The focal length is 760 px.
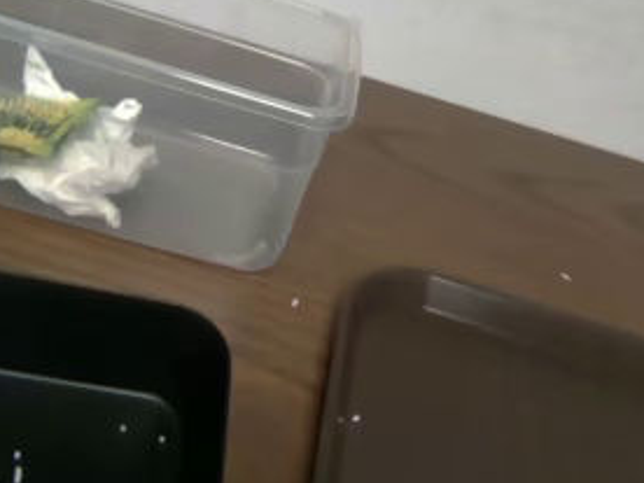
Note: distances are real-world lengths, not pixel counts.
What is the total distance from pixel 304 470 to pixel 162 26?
257 mm

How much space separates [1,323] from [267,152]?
12.6cm

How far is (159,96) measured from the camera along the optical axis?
31.6 cm

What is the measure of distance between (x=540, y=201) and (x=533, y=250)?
6.7 centimetres

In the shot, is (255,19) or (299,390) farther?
(255,19)

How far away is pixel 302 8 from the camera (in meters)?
0.41

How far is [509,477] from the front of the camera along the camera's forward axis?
1.054 ft

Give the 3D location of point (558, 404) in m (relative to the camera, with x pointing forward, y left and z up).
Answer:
(0.366, -0.113, -0.077)

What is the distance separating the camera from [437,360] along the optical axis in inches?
14.35

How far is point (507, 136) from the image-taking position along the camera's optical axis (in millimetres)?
600

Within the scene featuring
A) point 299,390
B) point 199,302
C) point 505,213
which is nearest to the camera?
point 299,390

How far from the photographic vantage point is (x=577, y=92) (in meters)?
0.61

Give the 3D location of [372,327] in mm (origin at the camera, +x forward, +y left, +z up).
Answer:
(370, -24, -41)

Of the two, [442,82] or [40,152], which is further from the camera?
[442,82]

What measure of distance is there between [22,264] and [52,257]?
1.4cm

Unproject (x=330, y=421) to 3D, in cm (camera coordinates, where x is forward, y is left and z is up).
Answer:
(31.0, -0.4, -7.2)

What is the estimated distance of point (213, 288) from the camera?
36.0 cm

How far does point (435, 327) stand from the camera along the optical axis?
38.3cm

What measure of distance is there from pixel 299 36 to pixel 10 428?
24.6cm

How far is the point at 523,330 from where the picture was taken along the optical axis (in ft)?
1.31

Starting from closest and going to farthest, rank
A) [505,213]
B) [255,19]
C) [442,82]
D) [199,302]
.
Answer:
[199,302] < [255,19] < [505,213] < [442,82]

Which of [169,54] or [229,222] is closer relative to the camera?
[229,222]

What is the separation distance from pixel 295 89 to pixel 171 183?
0.344ft
